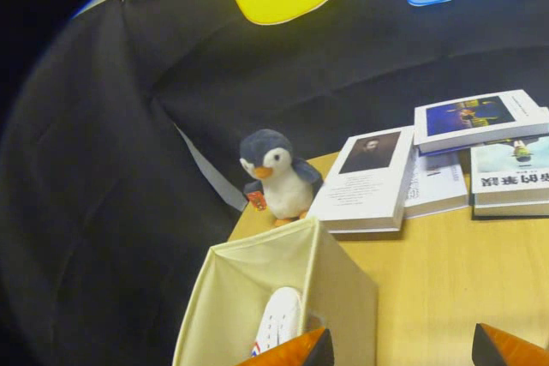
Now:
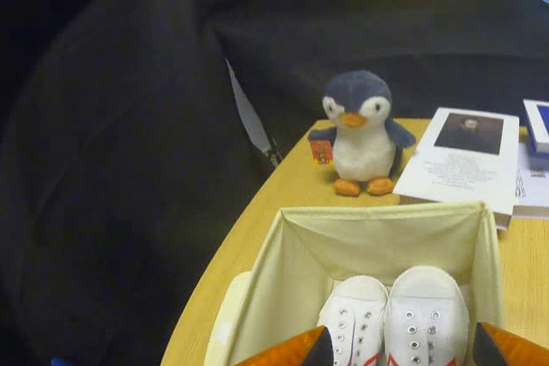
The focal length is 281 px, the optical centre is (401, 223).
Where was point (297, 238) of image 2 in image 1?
[230, 267]
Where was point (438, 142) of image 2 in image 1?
[342, 170]
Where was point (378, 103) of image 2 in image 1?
[276, 154]
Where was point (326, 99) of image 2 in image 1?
[241, 160]
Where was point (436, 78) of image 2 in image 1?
[347, 110]
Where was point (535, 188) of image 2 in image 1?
[430, 185]
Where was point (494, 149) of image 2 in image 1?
[386, 162]
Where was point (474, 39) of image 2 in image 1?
[366, 65]
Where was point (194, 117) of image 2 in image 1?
[167, 187]
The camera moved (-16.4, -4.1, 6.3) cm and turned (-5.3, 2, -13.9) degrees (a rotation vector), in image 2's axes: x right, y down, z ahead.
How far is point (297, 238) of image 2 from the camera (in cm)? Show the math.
Same point in image 1: (230, 267)
Lens distortion: too large to triangulate
Depth: about 28.9 cm
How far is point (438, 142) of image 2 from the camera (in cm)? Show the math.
Same point in image 1: (342, 170)
Lens distortion: too large to triangulate
Depth: about 46.9 cm
